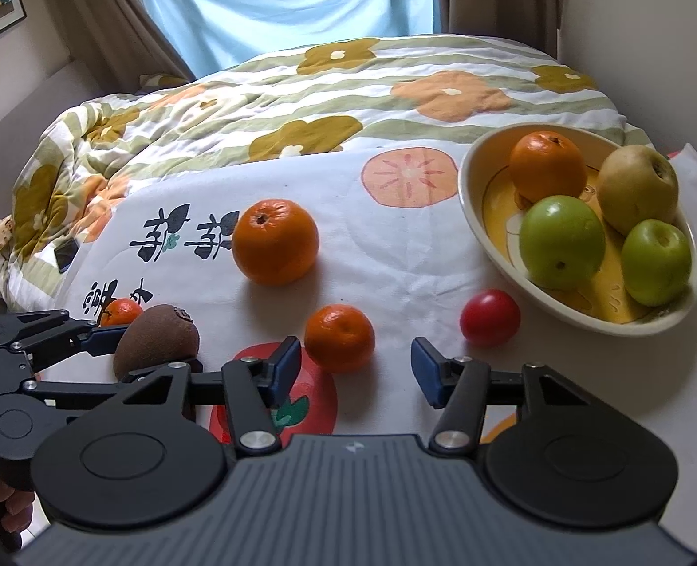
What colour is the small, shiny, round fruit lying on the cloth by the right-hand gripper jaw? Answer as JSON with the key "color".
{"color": "red"}
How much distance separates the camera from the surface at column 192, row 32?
109.5cm
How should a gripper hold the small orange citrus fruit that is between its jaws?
Close the jaws gently around its middle so that it's held firmly without being squashed.
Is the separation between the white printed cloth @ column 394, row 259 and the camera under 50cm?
yes
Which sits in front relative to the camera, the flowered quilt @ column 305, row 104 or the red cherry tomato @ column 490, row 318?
the red cherry tomato
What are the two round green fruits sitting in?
A bowl
